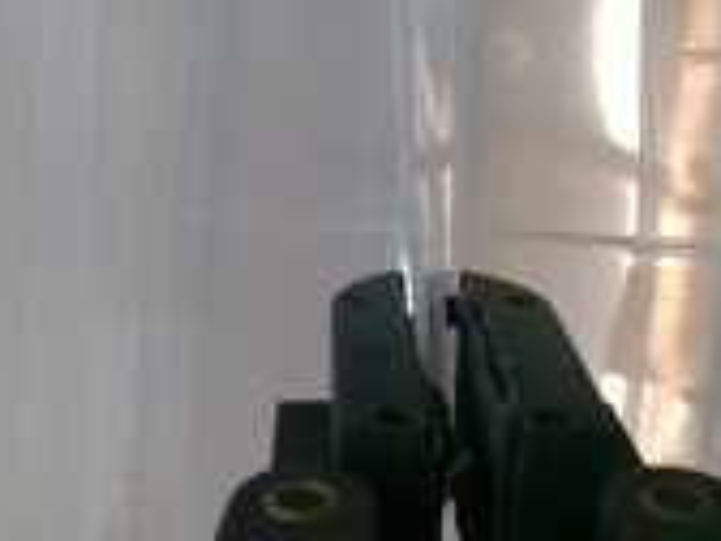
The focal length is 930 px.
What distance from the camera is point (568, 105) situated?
28.2cm

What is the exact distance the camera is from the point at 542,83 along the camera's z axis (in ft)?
0.937

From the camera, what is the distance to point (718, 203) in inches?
10.29

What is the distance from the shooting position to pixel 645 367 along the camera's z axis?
0.891ft

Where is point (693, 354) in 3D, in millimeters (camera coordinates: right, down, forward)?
(94, 24, 265)

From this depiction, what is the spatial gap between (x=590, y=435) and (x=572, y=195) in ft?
0.689

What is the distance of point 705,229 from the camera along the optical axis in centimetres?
26.3

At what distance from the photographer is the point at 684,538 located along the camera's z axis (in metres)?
0.068

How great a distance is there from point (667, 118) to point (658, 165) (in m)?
0.013

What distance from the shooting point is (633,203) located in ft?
0.896

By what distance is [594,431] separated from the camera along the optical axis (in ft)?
0.261

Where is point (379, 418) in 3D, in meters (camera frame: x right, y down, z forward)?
(0.002, 0.013, 0.084)

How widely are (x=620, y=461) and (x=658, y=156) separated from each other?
8.09 inches

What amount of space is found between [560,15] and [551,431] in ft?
0.745

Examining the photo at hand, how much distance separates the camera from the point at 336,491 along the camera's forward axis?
2.90 inches

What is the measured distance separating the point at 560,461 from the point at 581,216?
0.685 feet

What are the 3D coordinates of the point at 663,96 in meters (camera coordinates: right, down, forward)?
(0.086, -0.049, 0.268)
